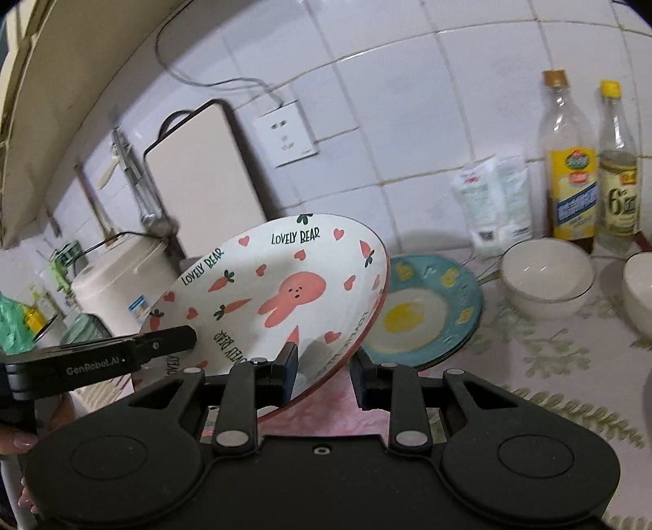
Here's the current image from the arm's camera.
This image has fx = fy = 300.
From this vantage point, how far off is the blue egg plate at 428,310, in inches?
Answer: about 14.2 in
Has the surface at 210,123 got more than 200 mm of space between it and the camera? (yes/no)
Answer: yes
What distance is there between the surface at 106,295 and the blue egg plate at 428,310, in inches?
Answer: about 23.9 in
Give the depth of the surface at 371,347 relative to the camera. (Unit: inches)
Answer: about 13.6 in
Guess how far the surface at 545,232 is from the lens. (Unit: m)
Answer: about 0.372 m
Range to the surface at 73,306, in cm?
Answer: about 120.7 cm
